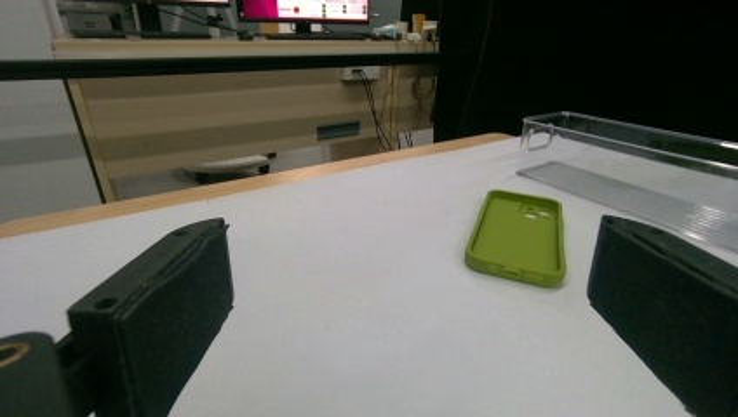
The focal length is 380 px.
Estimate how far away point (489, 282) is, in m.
0.286
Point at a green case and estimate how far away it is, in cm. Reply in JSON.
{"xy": [516, 240], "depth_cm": 34.0}
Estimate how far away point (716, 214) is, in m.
0.347
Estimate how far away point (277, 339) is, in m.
0.229
